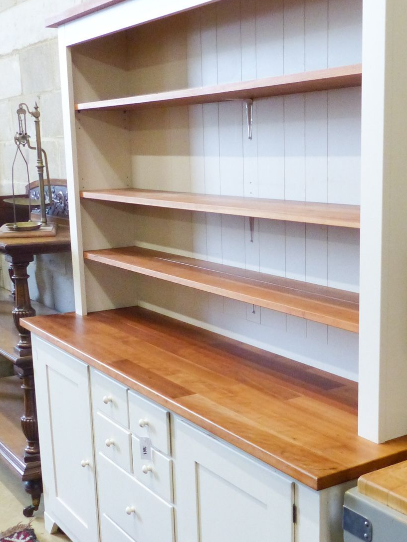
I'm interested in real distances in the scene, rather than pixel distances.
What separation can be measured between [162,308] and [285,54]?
1057 mm

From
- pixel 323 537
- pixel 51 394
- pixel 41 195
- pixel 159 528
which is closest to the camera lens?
pixel 323 537

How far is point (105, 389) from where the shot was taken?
85.7 inches

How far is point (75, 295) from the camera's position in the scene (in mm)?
2746

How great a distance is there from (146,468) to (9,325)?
166 cm

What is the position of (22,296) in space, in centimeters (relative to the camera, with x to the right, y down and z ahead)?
(-68, 10, 290)

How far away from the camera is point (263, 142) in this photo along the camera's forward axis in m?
2.20

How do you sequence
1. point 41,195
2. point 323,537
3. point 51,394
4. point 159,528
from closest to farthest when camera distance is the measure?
point 323,537
point 159,528
point 51,394
point 41,195

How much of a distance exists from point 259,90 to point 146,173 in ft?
2.94

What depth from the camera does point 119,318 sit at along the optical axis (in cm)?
271

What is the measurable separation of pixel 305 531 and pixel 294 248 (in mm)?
905

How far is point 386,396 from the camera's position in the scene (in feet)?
5.01

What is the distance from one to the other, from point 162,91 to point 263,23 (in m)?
0.50

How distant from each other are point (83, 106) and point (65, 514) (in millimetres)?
1386

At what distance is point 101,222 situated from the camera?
9.09ft

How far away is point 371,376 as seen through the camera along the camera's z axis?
1521 mm

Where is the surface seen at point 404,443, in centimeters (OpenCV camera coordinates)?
(41, 35, 153)

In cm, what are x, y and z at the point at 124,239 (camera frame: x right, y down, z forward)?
(-29, -12, 284)

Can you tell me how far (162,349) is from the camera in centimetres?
229

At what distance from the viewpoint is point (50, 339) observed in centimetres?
250

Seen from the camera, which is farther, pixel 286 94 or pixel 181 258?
pixel 181 258

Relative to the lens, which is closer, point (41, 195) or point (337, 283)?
point (337, 283)

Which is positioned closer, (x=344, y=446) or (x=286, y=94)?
(x=344, y=446)
